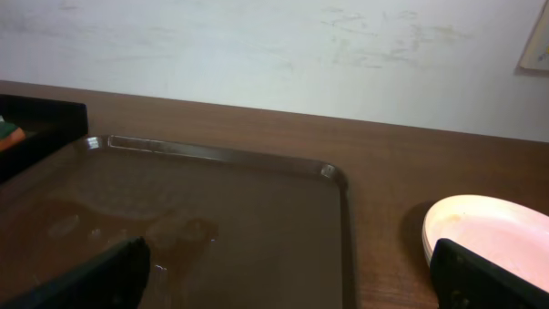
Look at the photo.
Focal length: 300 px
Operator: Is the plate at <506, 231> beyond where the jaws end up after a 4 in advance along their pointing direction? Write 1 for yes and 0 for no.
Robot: 1
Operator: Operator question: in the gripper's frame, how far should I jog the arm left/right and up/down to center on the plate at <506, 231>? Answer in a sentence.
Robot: Move 9.9 in right and 6.4 in down.
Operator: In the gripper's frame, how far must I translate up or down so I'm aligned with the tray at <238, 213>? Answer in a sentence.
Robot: You'd move 5.8 in down.
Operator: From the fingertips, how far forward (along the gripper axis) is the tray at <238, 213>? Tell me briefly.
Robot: 8.2 in.
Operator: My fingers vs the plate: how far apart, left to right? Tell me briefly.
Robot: From here, 9.9 in right.
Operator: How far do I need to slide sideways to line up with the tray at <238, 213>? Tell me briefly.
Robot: For the tray at <238, 213>: 2.4 in left.
